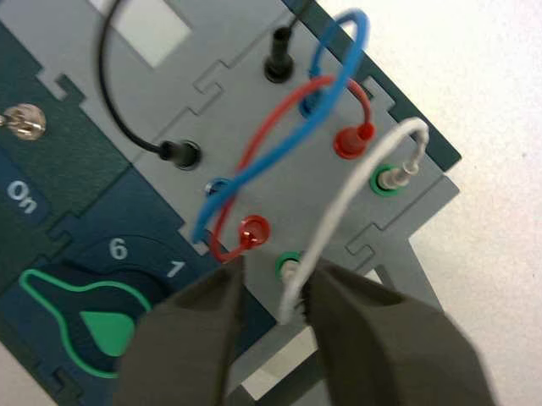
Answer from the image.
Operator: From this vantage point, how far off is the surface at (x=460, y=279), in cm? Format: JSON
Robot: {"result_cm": 25.0}
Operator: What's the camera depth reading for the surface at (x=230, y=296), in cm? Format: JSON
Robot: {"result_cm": 9.6}
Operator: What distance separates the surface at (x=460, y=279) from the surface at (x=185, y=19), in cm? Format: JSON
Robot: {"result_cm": 23.3}
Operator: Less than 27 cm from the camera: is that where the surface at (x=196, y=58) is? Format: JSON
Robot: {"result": true}
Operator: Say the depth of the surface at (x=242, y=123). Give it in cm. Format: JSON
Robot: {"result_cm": 16.2}
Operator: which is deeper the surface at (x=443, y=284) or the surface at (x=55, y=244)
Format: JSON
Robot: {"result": "surface at (x=443, y=284)"}
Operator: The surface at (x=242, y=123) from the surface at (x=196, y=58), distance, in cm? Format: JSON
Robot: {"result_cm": 3.6}
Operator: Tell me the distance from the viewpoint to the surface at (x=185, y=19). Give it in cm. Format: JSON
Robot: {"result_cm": 16.0}
